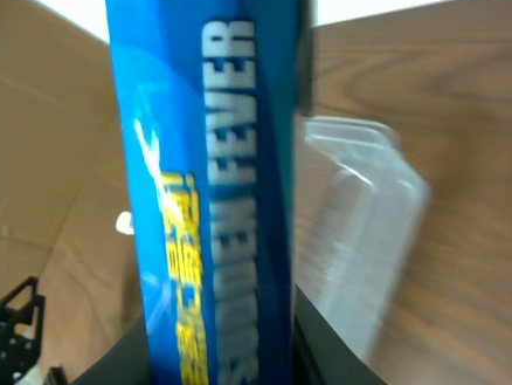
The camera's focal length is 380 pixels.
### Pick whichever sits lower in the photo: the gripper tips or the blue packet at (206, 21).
the gripper tips

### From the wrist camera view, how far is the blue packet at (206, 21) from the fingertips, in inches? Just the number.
2.8

